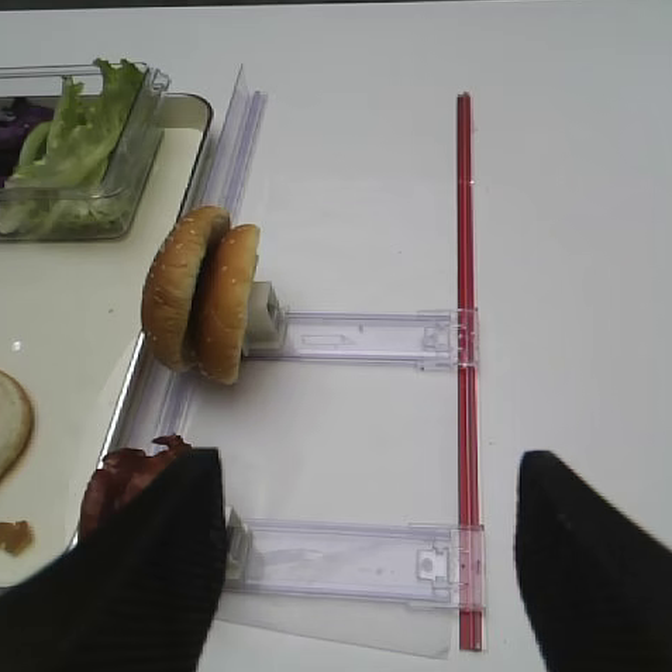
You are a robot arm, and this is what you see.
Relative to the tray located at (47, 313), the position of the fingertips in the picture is lower.
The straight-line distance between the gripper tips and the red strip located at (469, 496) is 24.1 cm.
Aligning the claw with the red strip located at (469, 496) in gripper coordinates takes 5.1 cm to the right and 14.0 cm down.
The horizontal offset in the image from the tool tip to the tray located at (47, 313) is 20.1 cm to the left.
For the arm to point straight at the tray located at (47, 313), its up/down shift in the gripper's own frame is 8.6 cm down.
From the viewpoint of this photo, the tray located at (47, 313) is 43.3 cm away.
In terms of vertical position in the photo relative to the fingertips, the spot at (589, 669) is further down.
